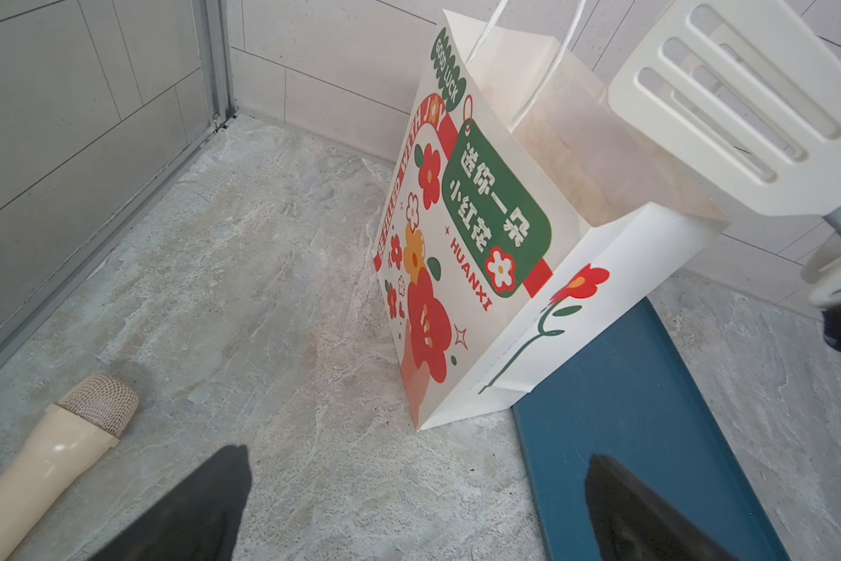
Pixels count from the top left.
Q1. Determine whether the beige toy microphone at (78, 430) is within 500 millimeters of the end-effector fingertips. (yes/no)
A1. yes

